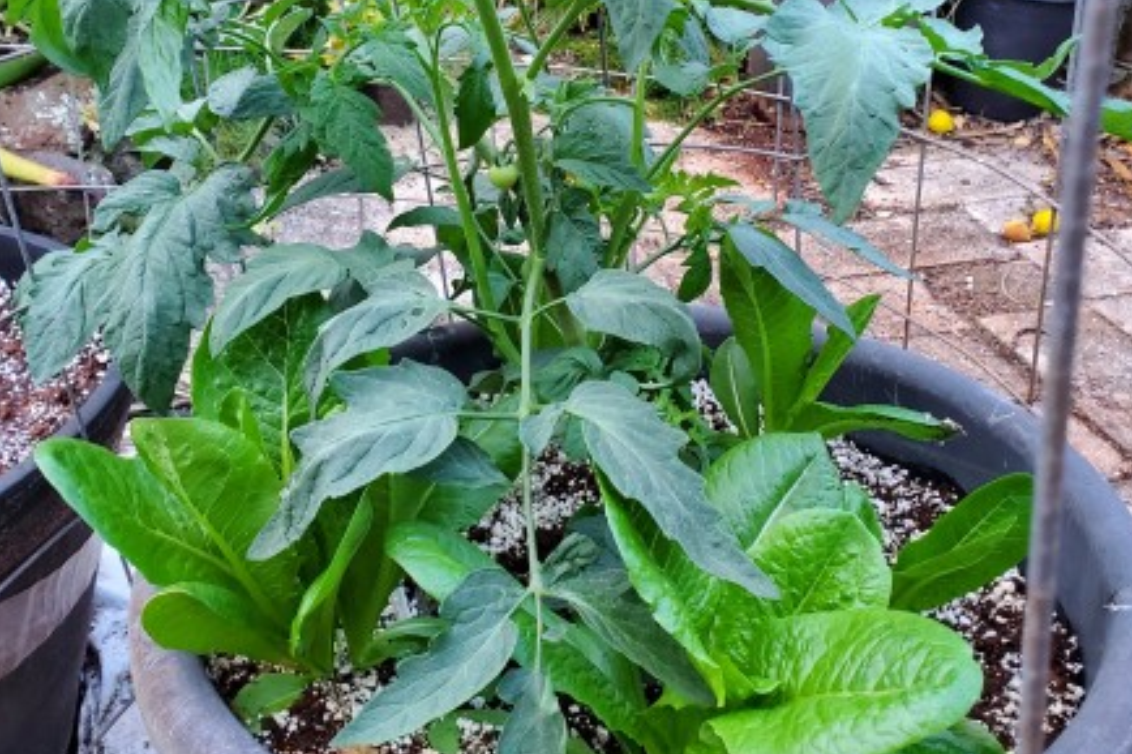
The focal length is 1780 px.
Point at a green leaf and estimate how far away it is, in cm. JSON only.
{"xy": [851, 690], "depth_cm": 94.5}
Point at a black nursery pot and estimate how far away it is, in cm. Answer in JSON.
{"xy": [1008, 40], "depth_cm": 253.1}
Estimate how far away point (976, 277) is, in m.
2.001
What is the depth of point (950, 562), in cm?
106.3
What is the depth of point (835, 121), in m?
0.897
